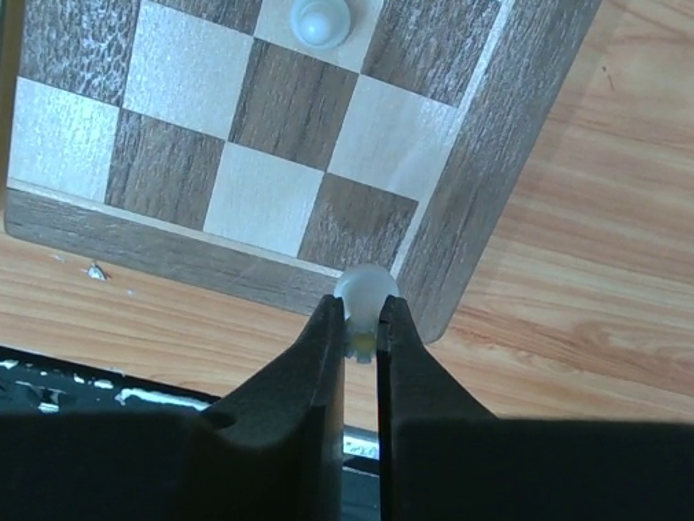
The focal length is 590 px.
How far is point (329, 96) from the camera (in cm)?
16.6
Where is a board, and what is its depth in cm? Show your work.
Position in the image: (237, 162)
Endpoints: (19, 76), (541, 125)
Size in the image = √((541 − 19)² + (125 − 76)²) = 524 px
Actual size ≈ 14.6 cm
Depth = focal length × actual size ÷ size in the image = 590 × 14.6 ÷ 524 = 16.4 cm
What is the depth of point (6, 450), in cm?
3.2
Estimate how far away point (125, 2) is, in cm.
15.2
